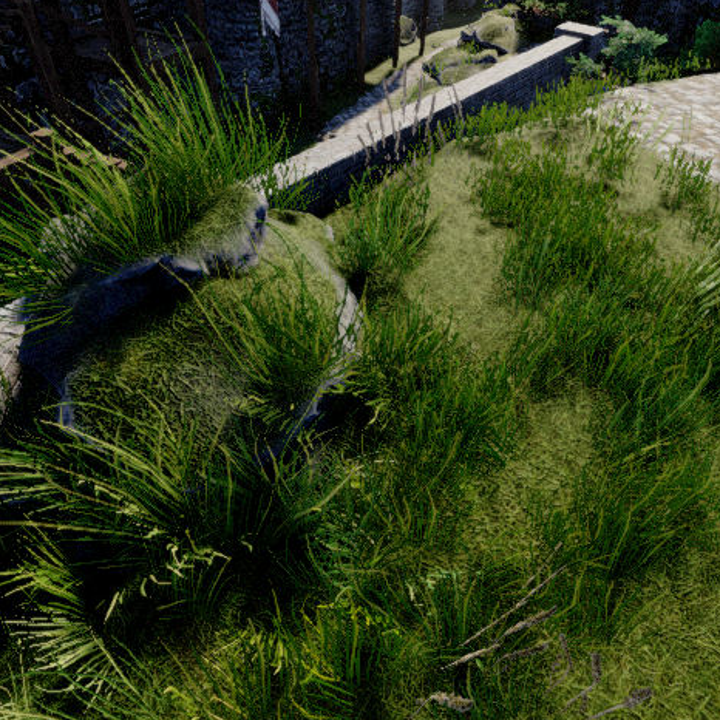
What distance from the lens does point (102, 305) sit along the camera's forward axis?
3316 mm

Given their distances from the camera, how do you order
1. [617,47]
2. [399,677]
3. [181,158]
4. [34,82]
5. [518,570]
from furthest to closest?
1. [34,82]
2. [617,47]
3. [181,158]
4. [518,570]
5. [399,677]

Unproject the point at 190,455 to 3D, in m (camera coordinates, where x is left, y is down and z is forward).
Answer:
(0.95, 0.55, 2.83)

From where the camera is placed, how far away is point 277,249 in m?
3.90

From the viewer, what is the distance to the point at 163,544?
8.84 ft

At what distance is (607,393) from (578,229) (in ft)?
6.39

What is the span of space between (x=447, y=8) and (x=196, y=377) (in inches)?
2113

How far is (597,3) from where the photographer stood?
20089 mm

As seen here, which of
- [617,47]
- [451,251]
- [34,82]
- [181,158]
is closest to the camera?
[181,158]

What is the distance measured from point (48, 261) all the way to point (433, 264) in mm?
3058

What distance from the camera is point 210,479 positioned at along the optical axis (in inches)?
97.1

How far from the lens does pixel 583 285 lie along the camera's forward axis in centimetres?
419

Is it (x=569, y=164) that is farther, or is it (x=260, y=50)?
(x=260, y=50)

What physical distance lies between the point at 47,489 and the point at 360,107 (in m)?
21.6

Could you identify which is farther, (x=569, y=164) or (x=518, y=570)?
(x=569, y=164)

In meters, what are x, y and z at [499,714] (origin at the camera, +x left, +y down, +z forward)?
(-0.64, 1.61, 2.08)

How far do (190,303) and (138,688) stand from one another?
7.07ft

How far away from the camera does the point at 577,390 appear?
359 centimetres

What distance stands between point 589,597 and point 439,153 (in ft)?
21.5

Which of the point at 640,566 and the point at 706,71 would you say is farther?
the point at 706,71

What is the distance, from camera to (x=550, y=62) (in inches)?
447

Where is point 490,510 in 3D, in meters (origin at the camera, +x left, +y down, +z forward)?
(-0.79, 0.91, 2.85)

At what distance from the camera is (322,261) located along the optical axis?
423cm
